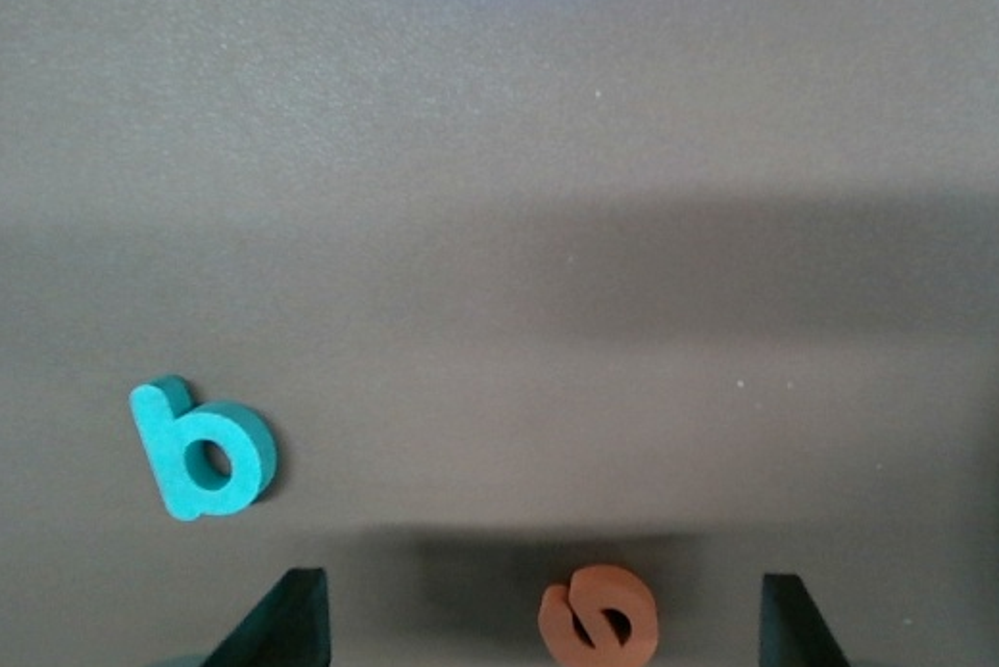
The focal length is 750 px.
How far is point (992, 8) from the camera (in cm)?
14.4
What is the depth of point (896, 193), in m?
0.151
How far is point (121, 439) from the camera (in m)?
0.169
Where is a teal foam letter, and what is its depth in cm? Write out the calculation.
Location: (175, 427)
Edge pixels: (151, 462), (263, 421)
Size in the image = sqrt((263 - 151)^2 + (462 - 421)^2) = 119 px
Real size ≈ 2.5 cm
Depth = focal length * real size / size in the image = 750 * 2.5 / 119 = 15.8 cm
